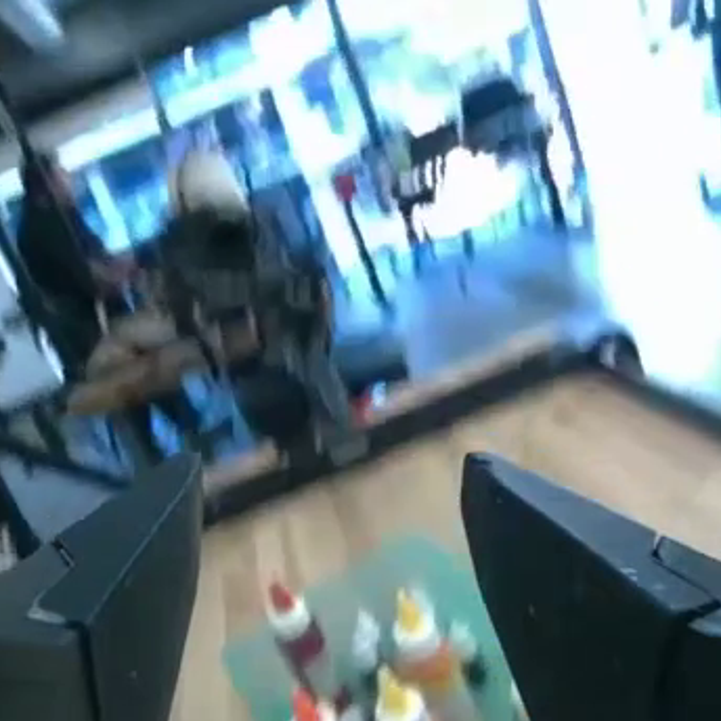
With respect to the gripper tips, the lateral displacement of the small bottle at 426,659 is 0.07 m right.
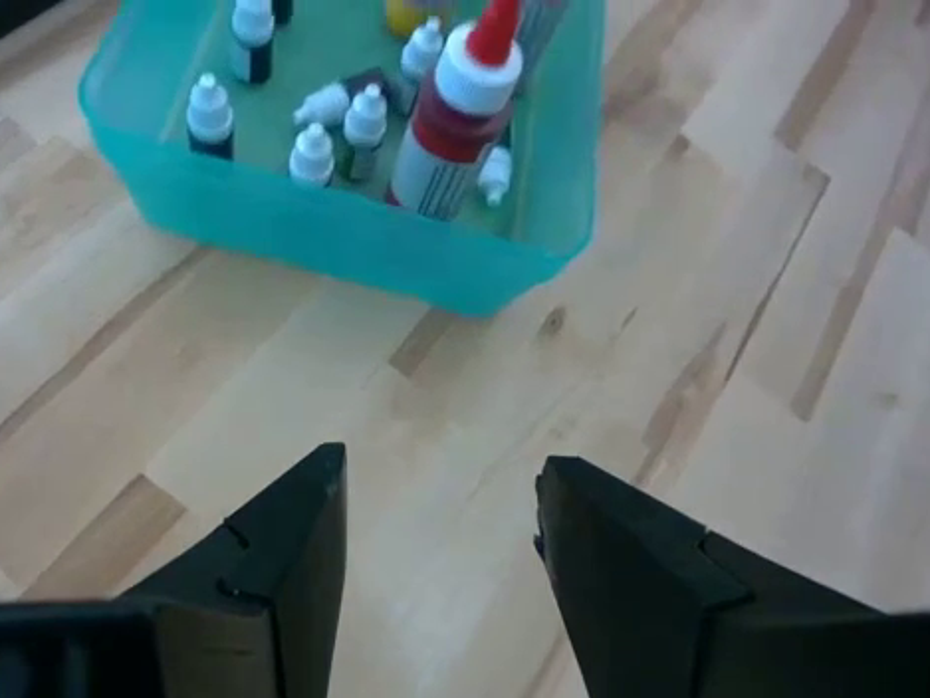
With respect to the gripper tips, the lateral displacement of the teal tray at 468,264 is 0.02 m right.
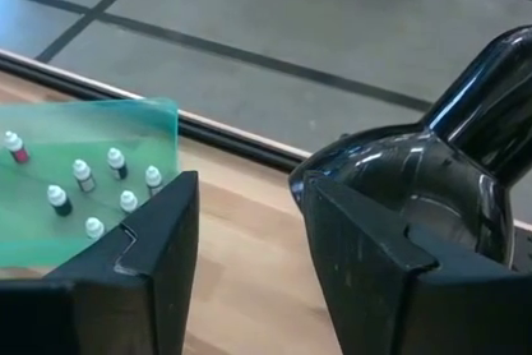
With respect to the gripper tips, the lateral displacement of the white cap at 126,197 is 0.11 m left.
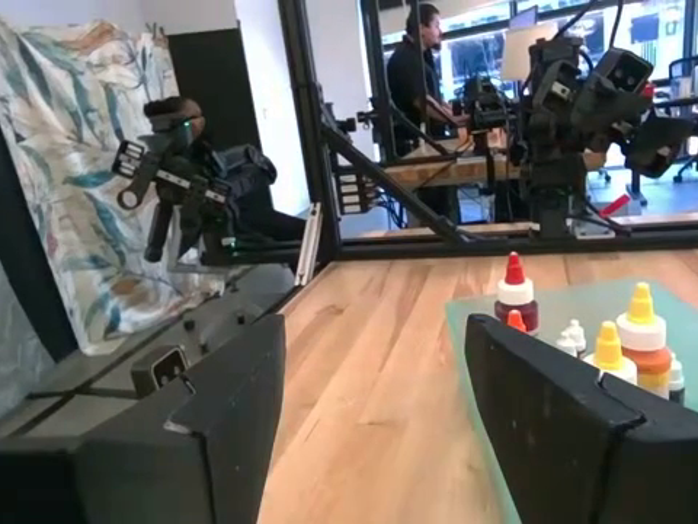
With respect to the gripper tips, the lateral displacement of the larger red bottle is 0.13 m right.
